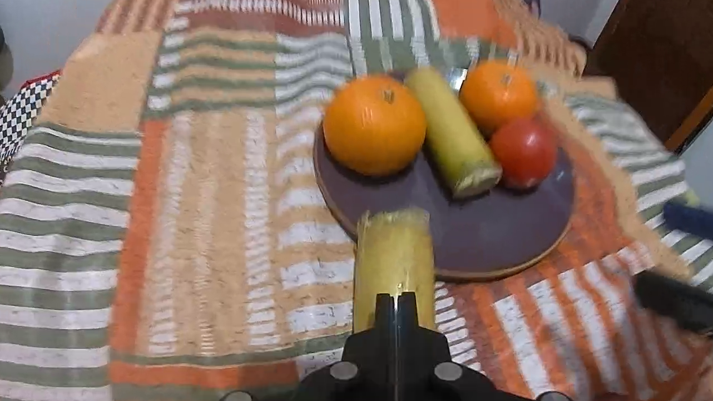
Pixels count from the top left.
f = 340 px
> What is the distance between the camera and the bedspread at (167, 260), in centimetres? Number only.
17.4
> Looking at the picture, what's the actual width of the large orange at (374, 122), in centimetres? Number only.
6.2
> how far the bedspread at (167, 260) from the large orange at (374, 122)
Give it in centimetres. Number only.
15.3
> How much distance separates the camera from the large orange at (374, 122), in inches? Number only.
7.7
